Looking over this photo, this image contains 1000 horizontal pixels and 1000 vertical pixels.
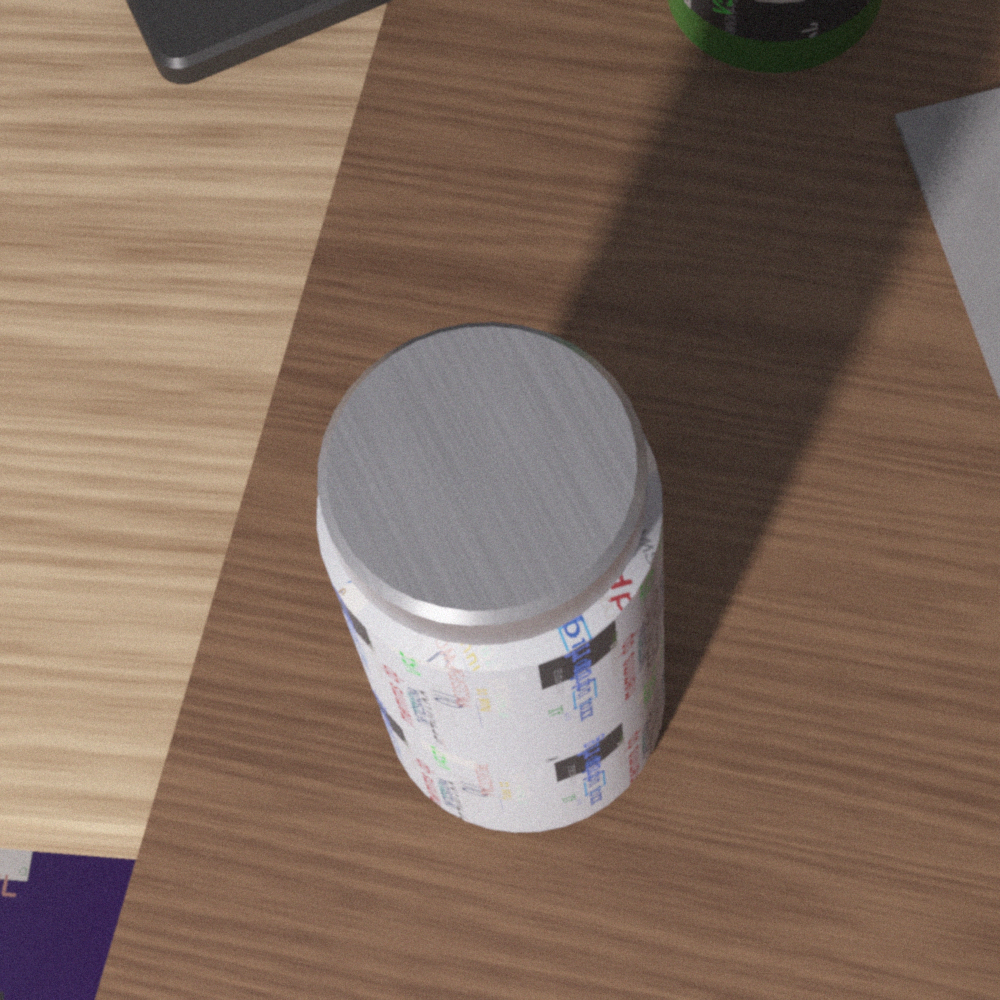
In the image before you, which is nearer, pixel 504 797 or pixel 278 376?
pixel 504 797

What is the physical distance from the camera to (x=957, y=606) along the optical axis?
563 mm

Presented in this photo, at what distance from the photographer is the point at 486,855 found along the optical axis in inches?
21.53

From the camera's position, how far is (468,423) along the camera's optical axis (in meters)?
0.43

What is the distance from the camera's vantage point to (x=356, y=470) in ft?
1.41

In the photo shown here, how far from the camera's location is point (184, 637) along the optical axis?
1.889ft

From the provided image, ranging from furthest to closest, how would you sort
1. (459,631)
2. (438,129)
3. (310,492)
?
(438,129) → (310,492) → (459,631)

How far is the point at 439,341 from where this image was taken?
1.442ft

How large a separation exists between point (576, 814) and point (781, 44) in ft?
0.71

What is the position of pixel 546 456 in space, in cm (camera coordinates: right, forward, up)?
(0.9, 42.9, 0.8)

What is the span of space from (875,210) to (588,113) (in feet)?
0.27

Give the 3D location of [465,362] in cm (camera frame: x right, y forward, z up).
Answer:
(-0.7, 43.7, 2.6)

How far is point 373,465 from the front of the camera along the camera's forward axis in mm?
430

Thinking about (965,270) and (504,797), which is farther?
(965,270)

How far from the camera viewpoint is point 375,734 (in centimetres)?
56.1

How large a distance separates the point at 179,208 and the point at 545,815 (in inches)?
8.03

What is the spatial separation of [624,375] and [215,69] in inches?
5.81
